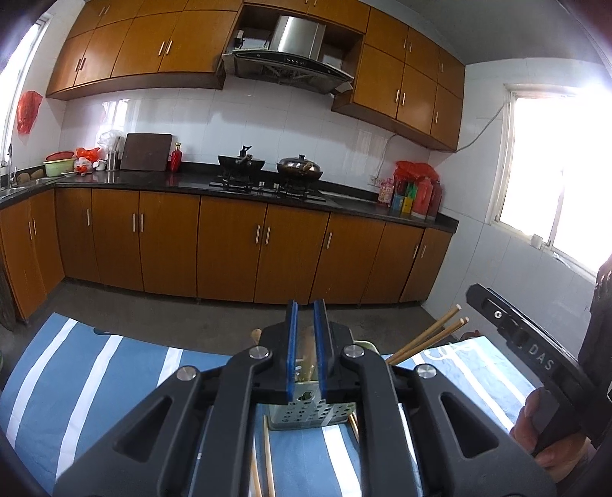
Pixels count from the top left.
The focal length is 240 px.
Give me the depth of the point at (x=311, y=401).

Somewhere near 24.6 cm.

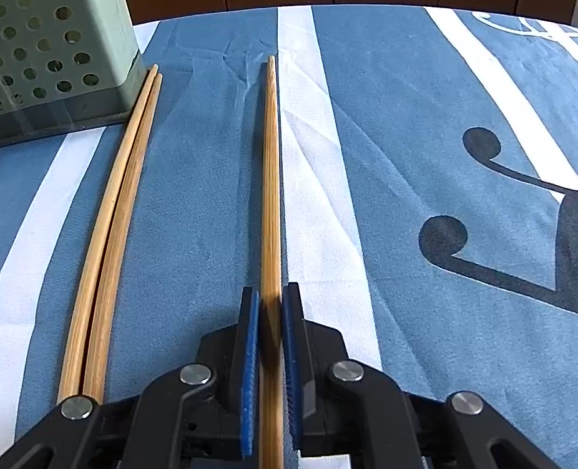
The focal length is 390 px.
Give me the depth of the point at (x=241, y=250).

Somewhere near 15.1 cm.

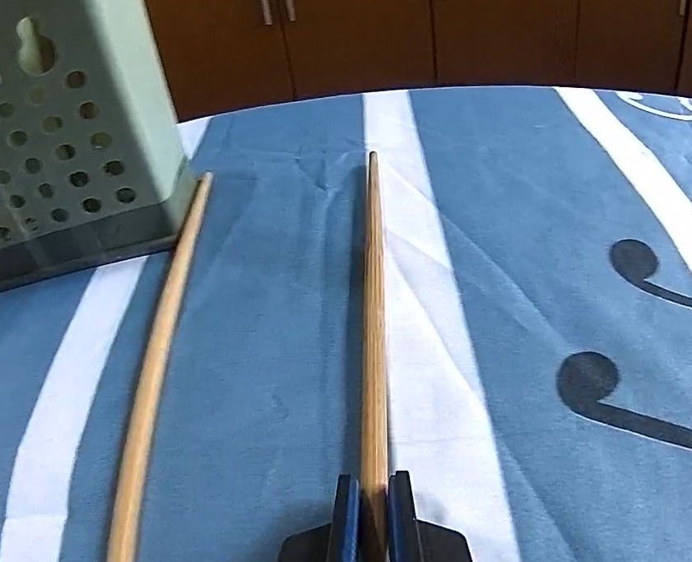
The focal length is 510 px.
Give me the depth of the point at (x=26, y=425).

Somewhere near 16.1 cm.

